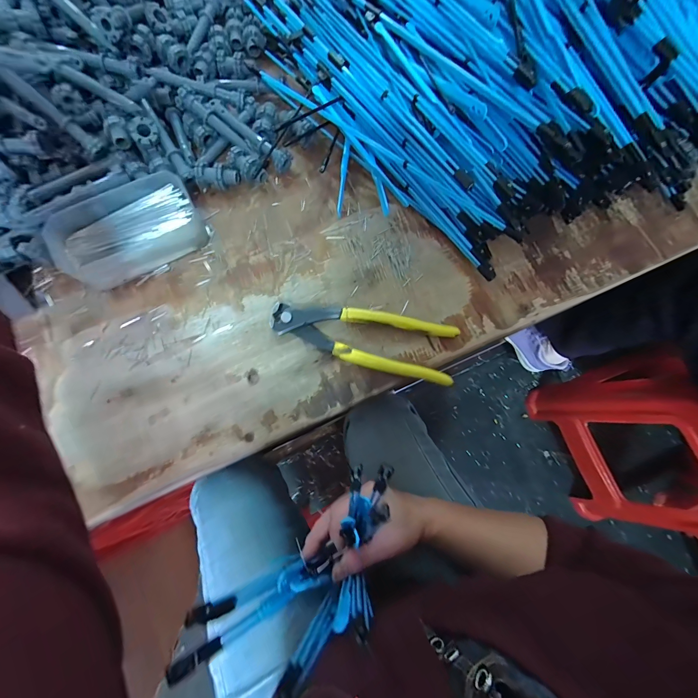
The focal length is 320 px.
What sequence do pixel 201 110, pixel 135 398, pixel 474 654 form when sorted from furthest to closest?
pixel 201 110
pixel 135 398
pixel 474 654

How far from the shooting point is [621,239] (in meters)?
0.323

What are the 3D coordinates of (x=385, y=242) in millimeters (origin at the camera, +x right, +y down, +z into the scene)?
(36, -105, 318)

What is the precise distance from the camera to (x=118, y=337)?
28.5cm

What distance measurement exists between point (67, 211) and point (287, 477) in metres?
0.887

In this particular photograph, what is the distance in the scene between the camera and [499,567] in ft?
0.998

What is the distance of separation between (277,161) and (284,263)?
0.102 metres

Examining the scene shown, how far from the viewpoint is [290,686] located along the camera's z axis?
0.155 meters

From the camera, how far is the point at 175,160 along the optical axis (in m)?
0.312

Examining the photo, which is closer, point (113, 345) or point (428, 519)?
point (113, 345)

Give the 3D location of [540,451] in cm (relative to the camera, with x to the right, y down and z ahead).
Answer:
(60.4, 32.6, 101.4)

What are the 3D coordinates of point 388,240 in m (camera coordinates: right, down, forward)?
(0.039, -0.108, 0.319)

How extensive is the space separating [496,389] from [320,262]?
3.082 feet

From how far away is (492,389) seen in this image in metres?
1.060

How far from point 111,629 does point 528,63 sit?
41.4cm

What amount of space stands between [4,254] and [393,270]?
0.346 metres

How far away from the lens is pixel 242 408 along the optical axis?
27.4cm

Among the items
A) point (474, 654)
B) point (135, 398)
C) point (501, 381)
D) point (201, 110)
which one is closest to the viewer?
point (474, 654)

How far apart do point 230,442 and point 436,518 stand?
0.719 ft

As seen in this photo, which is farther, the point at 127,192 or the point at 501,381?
the point at 501,381

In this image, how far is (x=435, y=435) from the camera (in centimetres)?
102.2

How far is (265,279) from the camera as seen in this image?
0.303 meters

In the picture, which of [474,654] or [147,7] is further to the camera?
[147,7]
